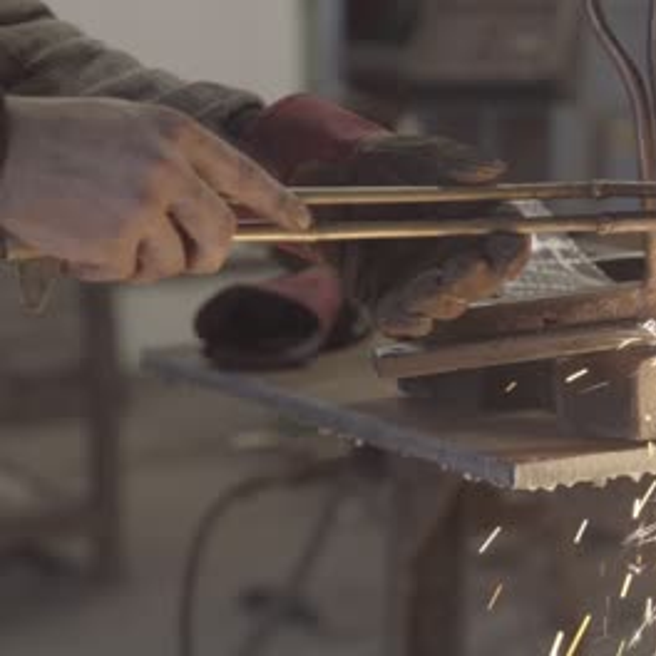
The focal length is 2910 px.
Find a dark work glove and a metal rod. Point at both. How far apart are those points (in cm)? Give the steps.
Dark work glove: at (391, 162), depth ~ 162.4 cm
Metal rod: at (473, 227), depth ~ 151.0 cm
Difference across the image ~ 6.4 cm
Depth difference = 162.4 - 151.0 = 11.4 cm
Total distance = sqrt(difference across the image**2 + depth difference**2) = sqrt(6.4**2 + 11.4**2) = 13.1 cm
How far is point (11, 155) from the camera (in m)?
1.457
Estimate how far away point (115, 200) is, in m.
1.446
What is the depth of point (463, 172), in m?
1.551
